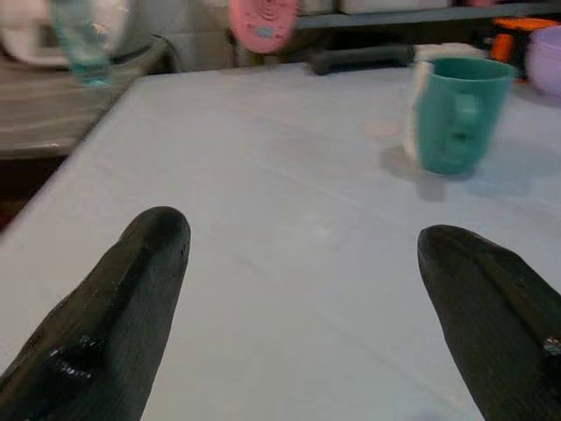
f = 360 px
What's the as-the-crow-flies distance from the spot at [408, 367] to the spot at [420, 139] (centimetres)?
20.6 centimeters
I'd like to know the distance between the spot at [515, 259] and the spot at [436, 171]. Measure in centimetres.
26.4 centimeters
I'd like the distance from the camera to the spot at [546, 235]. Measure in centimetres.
26.9 centimeters
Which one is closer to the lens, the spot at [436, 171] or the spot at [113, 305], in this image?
the spot at [113, 305]
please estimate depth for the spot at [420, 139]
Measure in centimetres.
31.9 centimeters
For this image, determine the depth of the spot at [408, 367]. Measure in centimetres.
18.5 centimeters
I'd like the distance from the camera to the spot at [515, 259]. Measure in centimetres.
7.6 centimeters
